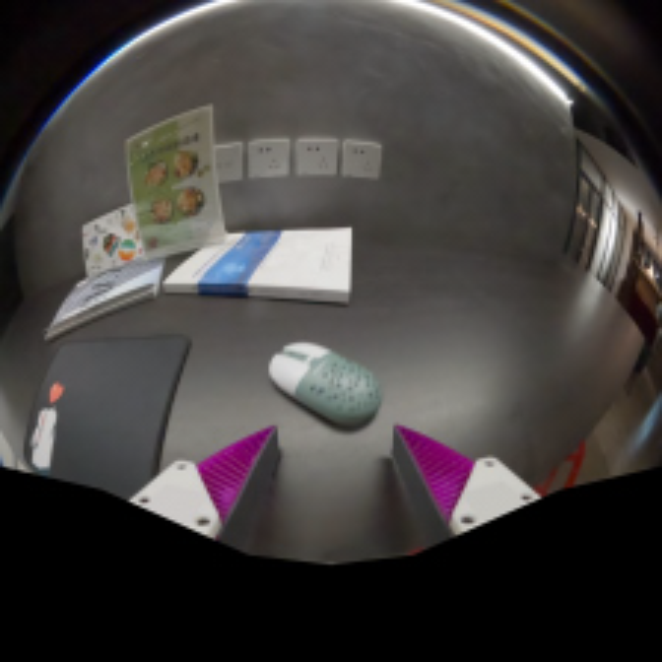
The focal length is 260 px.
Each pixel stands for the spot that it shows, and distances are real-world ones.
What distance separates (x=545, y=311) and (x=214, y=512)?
56.8 centimetres

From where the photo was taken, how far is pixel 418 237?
1.815 ft

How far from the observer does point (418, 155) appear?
0.430 metres

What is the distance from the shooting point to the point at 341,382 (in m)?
0.190

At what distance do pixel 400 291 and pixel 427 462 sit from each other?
30.0 cm

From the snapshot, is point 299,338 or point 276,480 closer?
point 276,480

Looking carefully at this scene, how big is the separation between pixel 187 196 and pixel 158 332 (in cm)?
24.9

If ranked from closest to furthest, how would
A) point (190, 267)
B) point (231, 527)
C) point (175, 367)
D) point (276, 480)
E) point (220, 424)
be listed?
point (231, 527) < point (276, 480) < point (220, 424) < point (175, 367) < point (190, 267)

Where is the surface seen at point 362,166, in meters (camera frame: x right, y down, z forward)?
(0.061, -0.324, 0.437)

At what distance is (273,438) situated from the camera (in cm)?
14.9

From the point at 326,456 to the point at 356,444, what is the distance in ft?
0.083

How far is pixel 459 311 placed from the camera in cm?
34.4

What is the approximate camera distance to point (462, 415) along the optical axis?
20.7cm

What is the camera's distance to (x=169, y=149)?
283 mm

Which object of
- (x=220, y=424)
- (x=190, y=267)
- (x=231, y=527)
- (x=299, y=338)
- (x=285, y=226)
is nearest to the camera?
(x=231, y=527)

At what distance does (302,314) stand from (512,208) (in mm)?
660

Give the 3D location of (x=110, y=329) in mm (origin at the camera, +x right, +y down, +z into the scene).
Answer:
(-316, -1, 266)

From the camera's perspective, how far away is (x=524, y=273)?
519 mm

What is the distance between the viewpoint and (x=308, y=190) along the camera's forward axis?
0.456 meters

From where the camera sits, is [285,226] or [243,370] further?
[285,226]

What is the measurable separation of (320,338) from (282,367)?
7.9cm

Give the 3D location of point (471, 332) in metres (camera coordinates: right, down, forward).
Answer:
(0.184, 0.003, 0.306)

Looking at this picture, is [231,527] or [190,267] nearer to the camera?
[231,527]
